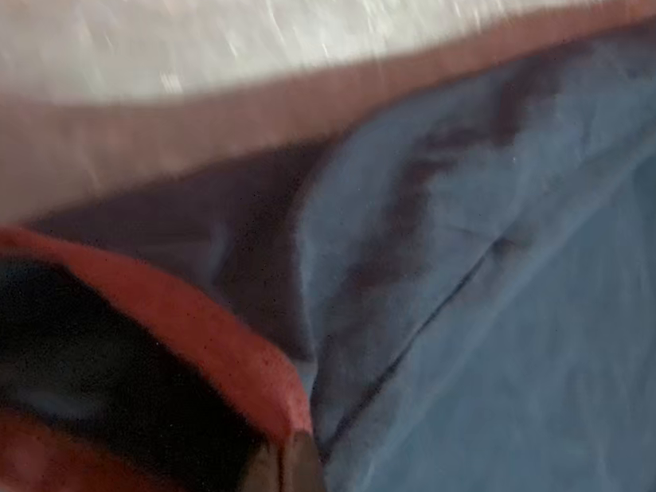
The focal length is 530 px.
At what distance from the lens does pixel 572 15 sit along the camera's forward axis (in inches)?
14.10

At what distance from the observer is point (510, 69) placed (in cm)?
28.1

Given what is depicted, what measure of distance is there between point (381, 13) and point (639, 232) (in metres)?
0.240

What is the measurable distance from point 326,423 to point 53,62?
13.3cm

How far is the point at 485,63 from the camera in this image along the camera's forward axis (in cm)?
29.1

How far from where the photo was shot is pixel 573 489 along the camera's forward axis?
306 millimetres

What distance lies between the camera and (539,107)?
0.268 m

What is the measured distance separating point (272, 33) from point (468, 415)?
0.176 m

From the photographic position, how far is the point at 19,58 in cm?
14.5

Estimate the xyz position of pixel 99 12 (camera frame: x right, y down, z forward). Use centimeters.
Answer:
(-7.5, -7.1, 16.0)

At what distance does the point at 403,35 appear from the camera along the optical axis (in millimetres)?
251

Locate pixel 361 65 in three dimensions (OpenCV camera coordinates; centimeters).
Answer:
(1.4, -7.6, 23.2)

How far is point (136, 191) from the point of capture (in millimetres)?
168

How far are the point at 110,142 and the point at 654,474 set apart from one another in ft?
1.204

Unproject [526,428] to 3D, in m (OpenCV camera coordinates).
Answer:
(0.094, 0.079, 0.283)

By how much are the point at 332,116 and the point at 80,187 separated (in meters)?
0.106

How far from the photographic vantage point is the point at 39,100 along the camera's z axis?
14.8cm
